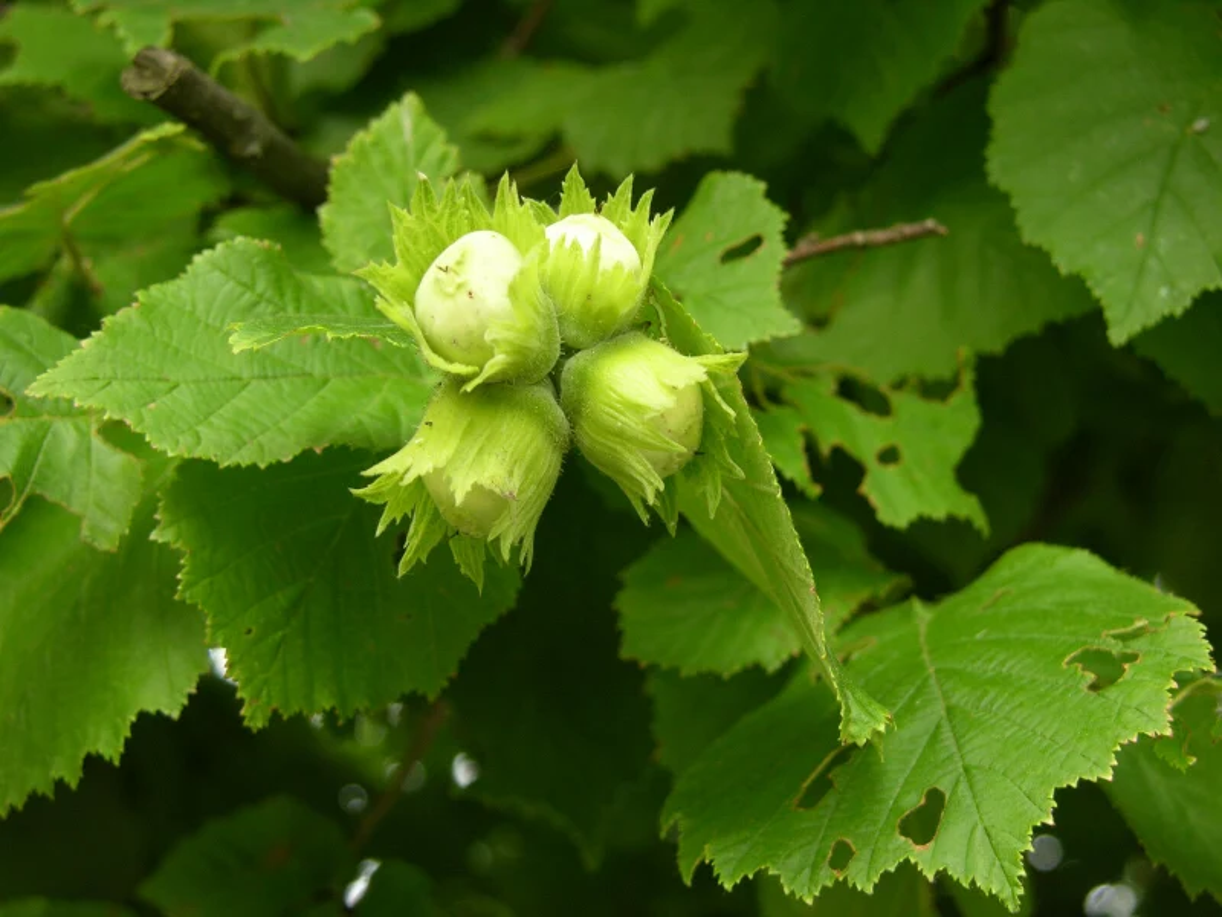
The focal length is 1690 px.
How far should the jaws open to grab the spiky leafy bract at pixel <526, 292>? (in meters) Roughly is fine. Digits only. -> 0.03
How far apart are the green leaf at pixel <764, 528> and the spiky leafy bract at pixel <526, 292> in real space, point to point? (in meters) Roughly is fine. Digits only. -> 0.04
